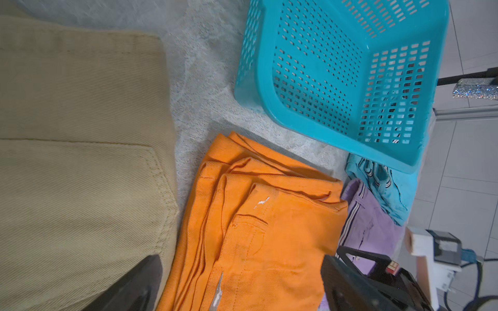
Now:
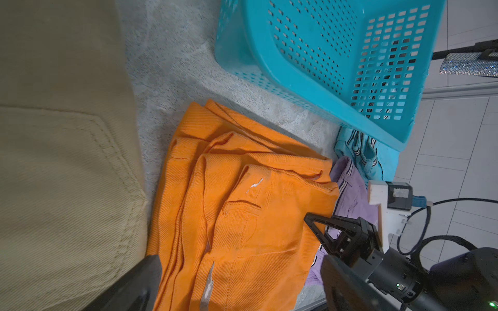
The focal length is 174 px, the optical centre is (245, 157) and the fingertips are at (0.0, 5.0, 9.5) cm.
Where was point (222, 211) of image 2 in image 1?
[232, 223]
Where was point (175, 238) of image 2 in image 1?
[199, 245]
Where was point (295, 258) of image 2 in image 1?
[303, 277]
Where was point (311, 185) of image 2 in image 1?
[319, 205]
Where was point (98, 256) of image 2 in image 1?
[140, 253]
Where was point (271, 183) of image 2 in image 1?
[278, 202]
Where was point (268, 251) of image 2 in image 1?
[273, 266]
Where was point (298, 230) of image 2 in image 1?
[307, 250]
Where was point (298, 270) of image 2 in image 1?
[310, 289]
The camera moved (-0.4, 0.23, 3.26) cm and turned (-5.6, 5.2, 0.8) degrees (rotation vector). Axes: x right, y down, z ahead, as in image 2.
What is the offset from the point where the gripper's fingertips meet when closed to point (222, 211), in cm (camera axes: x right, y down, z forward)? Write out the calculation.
In image 1: (232, 223)
Lens distortion: small
With the camera's turn undone = (232, 223) rotated by (5.6, -5.2, -0.8) degrees = (217, 205)
Disparity in y = 205 − 211 = -6 px, too small to triangulate
Depth by eye ≈ 18.8 cm
Right of the camera ≈ -2.5 cm
Down from the camera ≈ 5.4 cm
Offset = (right, down, depth) − fingertips = (-2.5, 5.4, 18.8) − (0.0, 5.0, 9.5) = (-2.5, 0.4, 9.3) cm
Between the fingers? no
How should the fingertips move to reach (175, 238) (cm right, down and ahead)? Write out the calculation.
In image 1: (199, 245)
Lens distortion: small, but non-square pixels can throw off triangulation
Depth by eye ≈ 17.0 cm
Right of the camera ≈ -6.8 cm
Down from the camera ≈ 7.4 cm
Offset = (right, down, depth) − fingertips = (-6.8, 7.4, 17.0) − (0.0, 5.0, 9.5) = (-6.8, 2.4, 7.5) cm
Between the fingers? no
